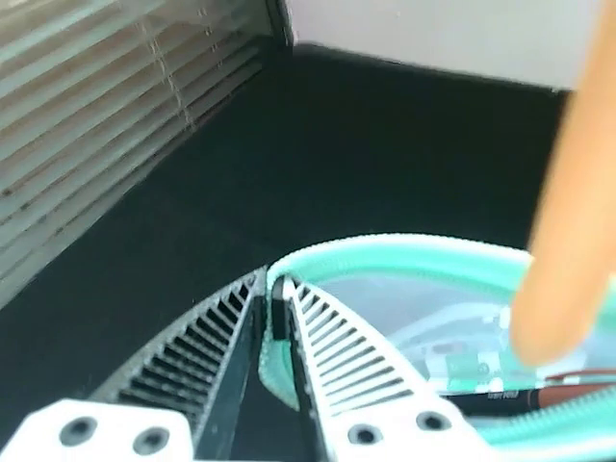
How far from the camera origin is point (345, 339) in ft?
0.313

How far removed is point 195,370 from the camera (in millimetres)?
91

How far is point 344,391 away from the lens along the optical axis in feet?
0.273

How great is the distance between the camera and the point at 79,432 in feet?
0.226

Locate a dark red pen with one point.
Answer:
(567, 392)

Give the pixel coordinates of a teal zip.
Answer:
[414,252]

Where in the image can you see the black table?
[384, 144]
